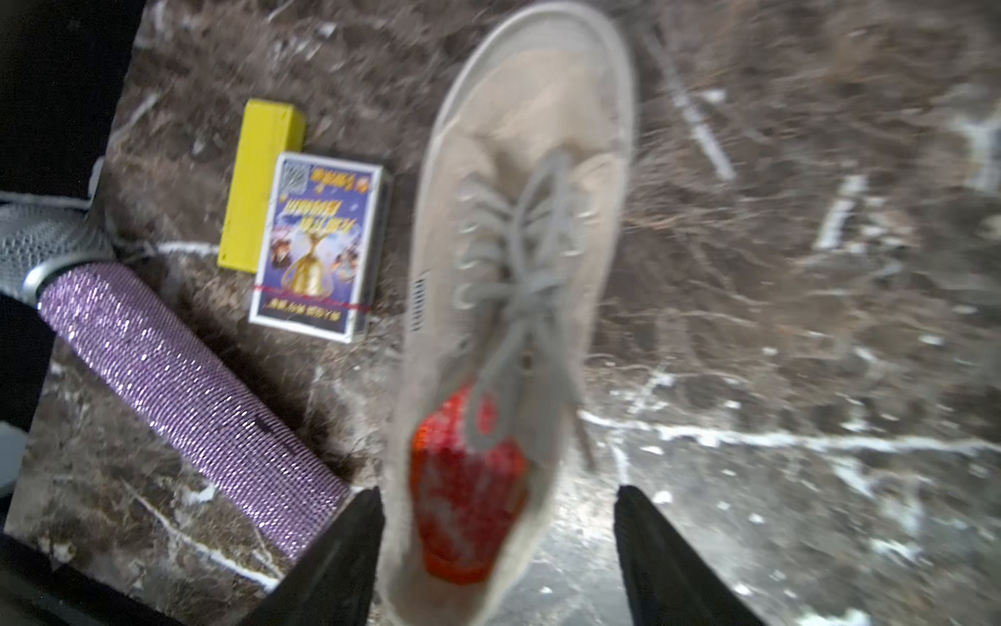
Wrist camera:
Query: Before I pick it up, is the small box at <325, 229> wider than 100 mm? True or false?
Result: False.
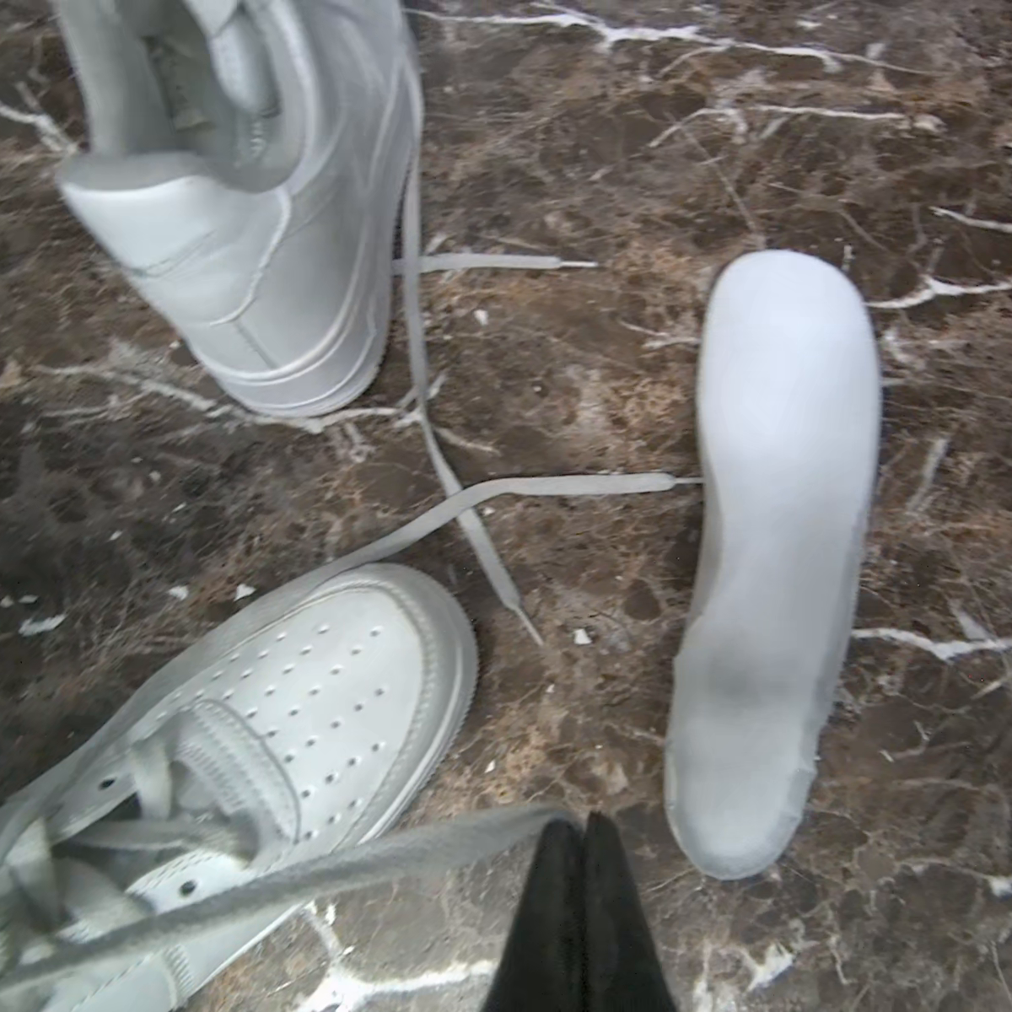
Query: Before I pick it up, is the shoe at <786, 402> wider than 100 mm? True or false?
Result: False.
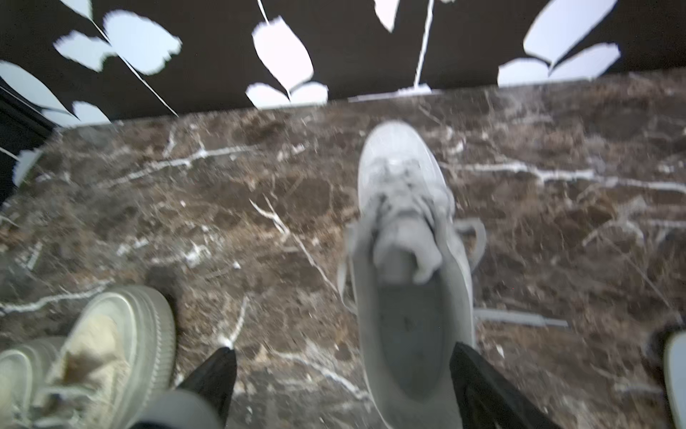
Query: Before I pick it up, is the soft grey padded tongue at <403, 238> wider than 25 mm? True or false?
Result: True.
